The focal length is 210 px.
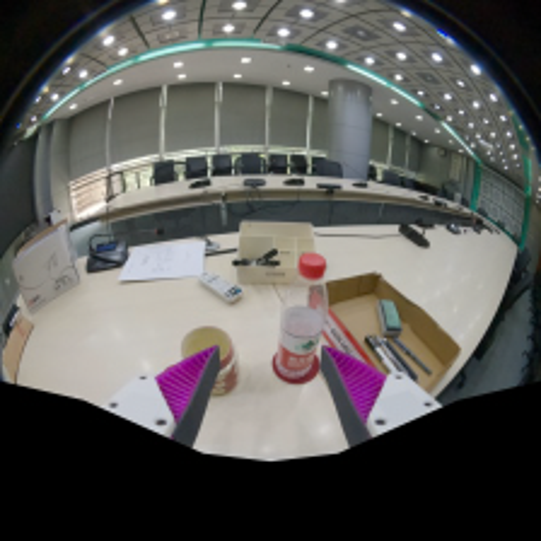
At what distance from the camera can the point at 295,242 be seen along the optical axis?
0.608 meters

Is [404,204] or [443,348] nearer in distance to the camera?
[443,348]

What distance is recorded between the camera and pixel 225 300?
50.5 centimetres

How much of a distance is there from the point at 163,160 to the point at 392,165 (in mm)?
7700

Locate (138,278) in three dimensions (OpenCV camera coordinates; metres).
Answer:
(-0.407, 0.029, 0.554)

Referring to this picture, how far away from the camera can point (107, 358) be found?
12.45 inches

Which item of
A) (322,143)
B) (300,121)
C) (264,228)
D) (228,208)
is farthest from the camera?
(322,143)

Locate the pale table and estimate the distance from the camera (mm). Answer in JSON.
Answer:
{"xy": [170, 315], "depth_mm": 457}

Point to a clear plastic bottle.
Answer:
(303, 322)

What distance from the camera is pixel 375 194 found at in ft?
6.905

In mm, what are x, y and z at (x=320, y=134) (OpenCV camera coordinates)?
(1461, -4103, 5319)

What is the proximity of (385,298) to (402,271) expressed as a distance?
239mm

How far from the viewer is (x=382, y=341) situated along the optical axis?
0.394 meters

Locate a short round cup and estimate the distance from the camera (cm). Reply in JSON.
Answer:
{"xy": [225, 373], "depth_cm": 27.9}

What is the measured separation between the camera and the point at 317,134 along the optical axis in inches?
208.74

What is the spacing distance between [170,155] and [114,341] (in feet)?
16.397

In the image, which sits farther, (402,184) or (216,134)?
(216,134)

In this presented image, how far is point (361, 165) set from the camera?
3.768 metres

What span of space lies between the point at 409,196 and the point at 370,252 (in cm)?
239.0

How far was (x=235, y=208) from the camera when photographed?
1852mm

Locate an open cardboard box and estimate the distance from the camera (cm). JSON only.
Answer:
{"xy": [358, 315], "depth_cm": 48.0}
